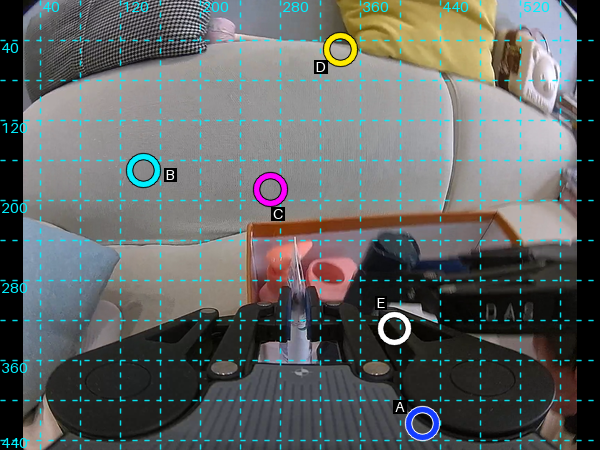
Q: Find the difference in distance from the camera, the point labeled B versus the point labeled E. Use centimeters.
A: Approx. 26.3 centimeters
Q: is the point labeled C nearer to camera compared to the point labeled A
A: No
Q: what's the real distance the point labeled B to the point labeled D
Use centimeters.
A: Approx. 38.3 centimeters
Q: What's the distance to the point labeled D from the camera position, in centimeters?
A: Approx. 34.8 centimeters
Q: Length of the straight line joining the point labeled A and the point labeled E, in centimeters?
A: Approx. 4.3 centimeters
